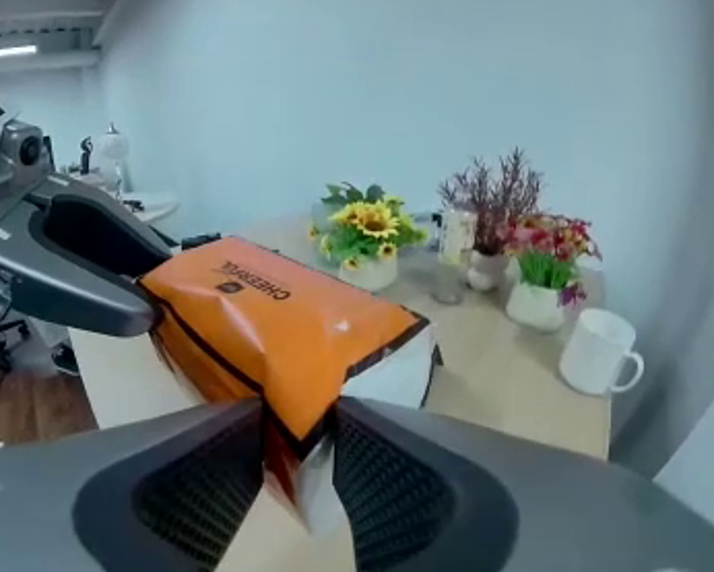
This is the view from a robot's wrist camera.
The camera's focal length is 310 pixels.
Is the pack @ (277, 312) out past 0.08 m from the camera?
Yep.
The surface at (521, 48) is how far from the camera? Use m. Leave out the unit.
0.676
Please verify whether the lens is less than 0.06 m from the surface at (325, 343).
Nope.
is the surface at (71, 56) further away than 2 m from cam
Yep.
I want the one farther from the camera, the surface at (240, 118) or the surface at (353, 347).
surface at (240, 118)
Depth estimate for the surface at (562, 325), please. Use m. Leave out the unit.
0.542
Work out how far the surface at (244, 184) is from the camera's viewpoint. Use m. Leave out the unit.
1.672
